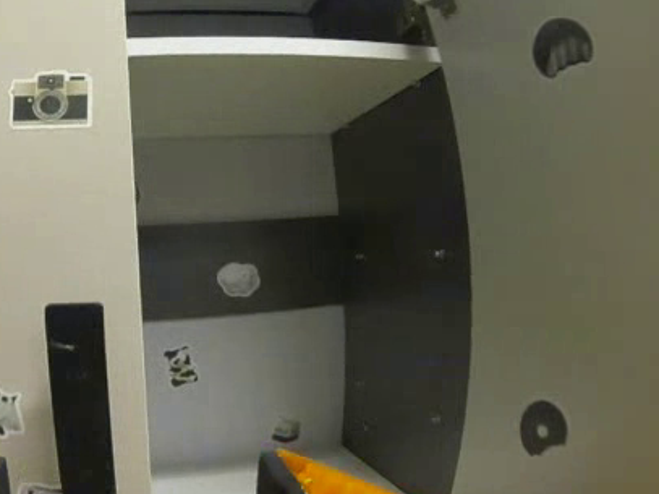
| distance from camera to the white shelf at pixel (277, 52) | 351mm. |
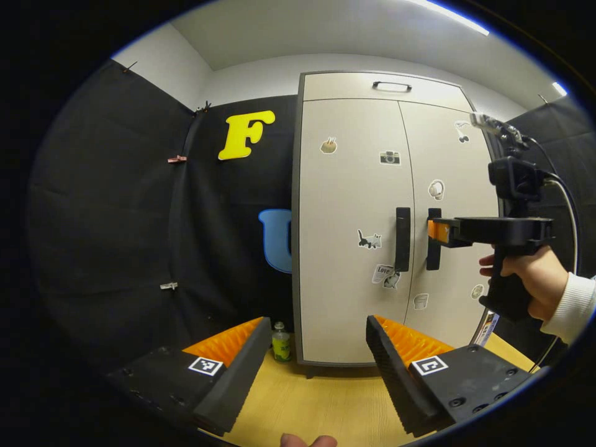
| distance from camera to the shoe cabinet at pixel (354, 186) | 412mm. |
